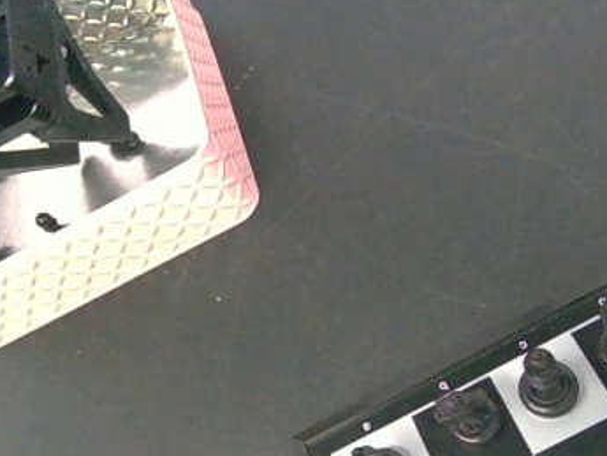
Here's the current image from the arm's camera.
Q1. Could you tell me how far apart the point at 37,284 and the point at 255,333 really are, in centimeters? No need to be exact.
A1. 11 cm

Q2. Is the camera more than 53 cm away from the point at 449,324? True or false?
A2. False

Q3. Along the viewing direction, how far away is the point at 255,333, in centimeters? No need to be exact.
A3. 30 cm

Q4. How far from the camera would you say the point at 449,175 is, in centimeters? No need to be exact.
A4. 30 cm

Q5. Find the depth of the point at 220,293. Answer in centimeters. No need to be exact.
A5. 32 cm

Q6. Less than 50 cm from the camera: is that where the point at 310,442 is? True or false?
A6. True

